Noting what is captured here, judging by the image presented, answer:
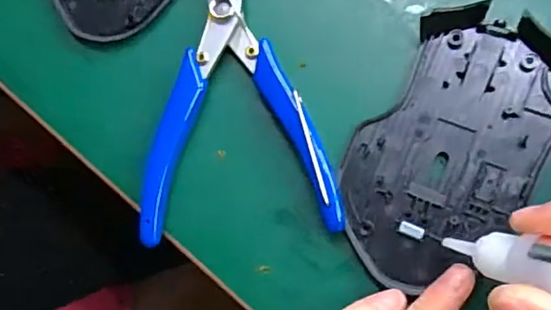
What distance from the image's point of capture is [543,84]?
222 millimetres

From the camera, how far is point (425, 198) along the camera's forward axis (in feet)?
0.743

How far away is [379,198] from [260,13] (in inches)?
3.90

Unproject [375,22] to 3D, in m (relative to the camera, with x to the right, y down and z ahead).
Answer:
(0.045, -0.058, 0.244)

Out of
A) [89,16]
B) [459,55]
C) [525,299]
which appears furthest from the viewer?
[89,16]

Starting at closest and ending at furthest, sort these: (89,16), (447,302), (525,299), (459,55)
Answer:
(525,299)
(447,302)
(459,55)
(89,16)

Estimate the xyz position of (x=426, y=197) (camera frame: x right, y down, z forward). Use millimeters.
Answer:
(64, 18, 227)

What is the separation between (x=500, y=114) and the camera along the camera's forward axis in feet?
0.735

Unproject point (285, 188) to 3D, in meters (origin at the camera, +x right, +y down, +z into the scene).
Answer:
(0.005, 0.015, 0.241)

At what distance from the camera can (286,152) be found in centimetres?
24.2

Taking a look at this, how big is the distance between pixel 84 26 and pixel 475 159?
19.0 cm

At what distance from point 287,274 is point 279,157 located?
5.3 centimetres

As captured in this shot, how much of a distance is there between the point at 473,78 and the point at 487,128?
0.022 m

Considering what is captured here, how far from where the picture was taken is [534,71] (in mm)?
223

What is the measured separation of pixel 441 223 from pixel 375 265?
0.032 meters

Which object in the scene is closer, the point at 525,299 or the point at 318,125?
the point at 525,299

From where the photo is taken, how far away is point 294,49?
248 mm

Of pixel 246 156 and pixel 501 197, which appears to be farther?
pixel 246 156

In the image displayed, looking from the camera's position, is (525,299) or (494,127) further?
(494,127)

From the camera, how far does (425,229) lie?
0.224 meters

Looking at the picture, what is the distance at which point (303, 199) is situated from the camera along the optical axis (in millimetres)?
239

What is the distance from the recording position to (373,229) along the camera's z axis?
0.761 ft

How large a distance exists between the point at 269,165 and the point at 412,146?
0.063 m
